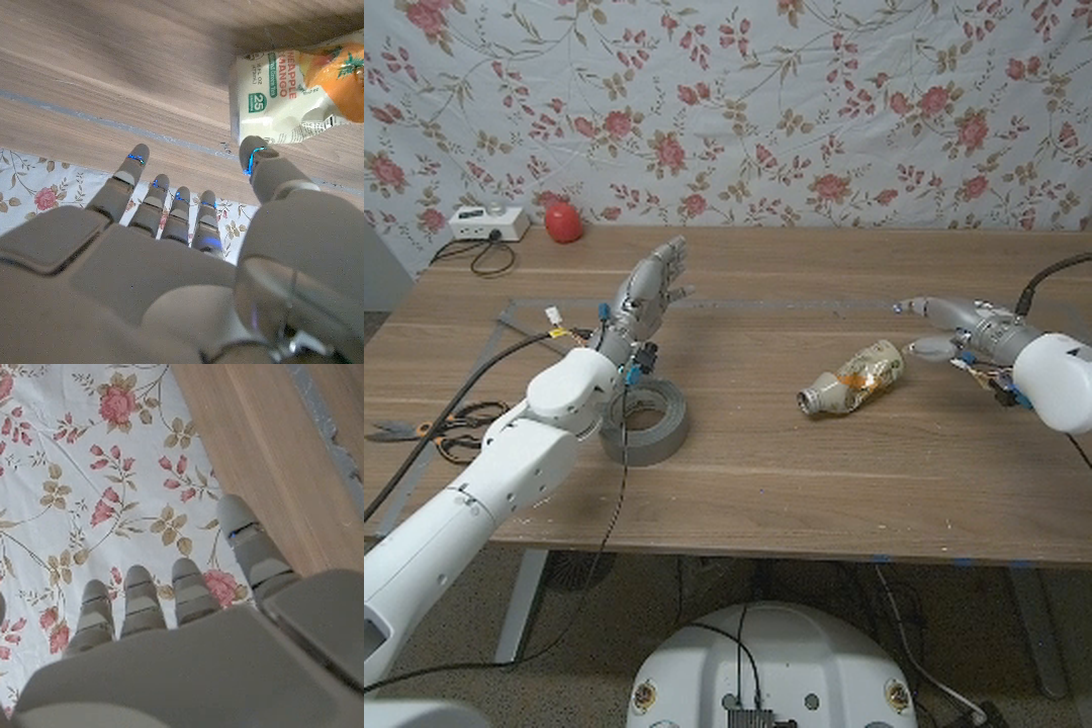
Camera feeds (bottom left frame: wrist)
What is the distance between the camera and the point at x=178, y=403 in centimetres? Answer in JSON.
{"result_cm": 57.1}
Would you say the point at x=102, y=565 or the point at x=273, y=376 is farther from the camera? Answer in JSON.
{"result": "point at x=102, y=565"}
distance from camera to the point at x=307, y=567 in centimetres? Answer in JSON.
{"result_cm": 38.4}
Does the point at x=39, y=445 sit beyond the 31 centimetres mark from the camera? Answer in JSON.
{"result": true}
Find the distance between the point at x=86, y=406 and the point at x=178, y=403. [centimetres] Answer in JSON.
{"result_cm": 13.7}
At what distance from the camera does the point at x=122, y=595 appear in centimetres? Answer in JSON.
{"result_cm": 52.0}
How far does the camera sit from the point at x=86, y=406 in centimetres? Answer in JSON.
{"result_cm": 56.5}
